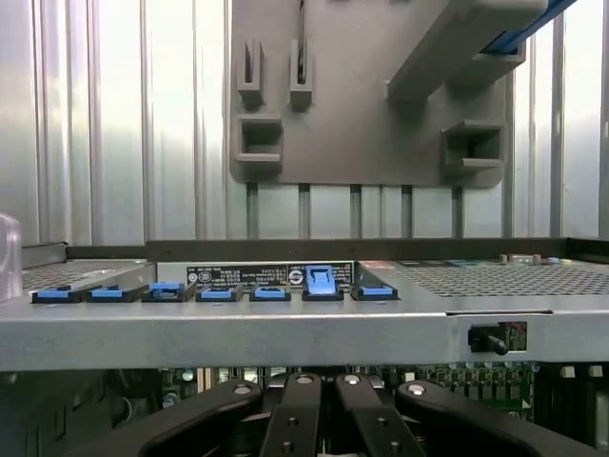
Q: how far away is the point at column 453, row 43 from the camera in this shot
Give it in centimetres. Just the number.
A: 20.3
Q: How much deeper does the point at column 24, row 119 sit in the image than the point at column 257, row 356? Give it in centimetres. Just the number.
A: 16.0
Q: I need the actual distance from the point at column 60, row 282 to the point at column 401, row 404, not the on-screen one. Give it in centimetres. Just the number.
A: 16.8
